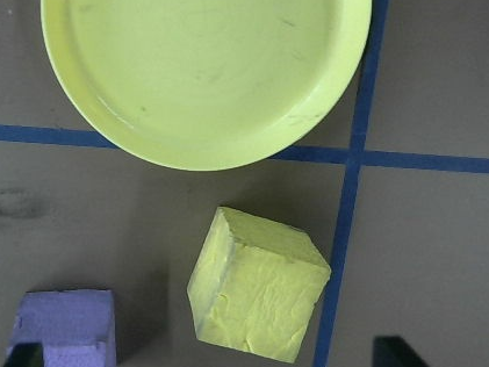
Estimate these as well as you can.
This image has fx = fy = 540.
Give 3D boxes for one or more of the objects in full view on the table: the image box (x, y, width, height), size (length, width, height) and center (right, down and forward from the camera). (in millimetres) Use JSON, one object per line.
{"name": "yellow cube", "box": [187, 207, 144, 155], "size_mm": [65, 60, 60], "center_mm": [3, 55, 330]}

